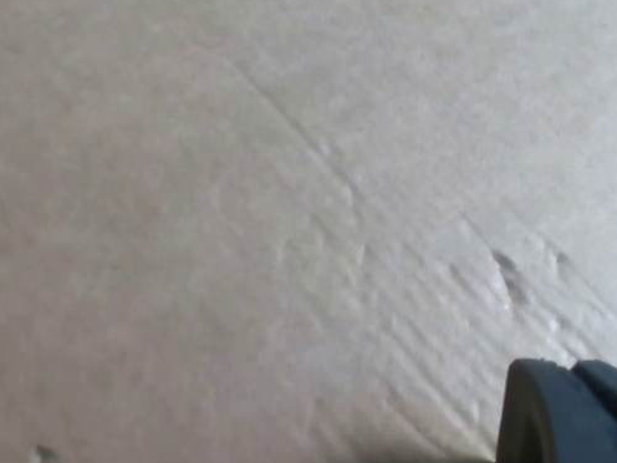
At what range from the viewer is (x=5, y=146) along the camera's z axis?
0.472 feet

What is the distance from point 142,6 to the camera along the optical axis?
177 mm

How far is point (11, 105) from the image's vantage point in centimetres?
15.0

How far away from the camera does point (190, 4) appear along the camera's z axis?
182mm

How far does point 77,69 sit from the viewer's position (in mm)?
160

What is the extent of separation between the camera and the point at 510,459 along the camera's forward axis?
11.2 cm

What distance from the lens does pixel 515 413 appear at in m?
0.111
